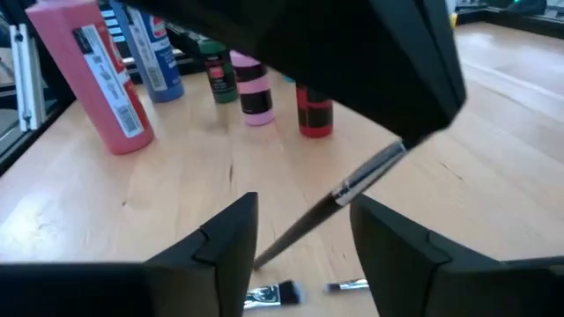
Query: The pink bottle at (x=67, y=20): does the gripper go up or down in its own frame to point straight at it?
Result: up
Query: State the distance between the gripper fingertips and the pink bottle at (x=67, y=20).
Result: 24.2cm
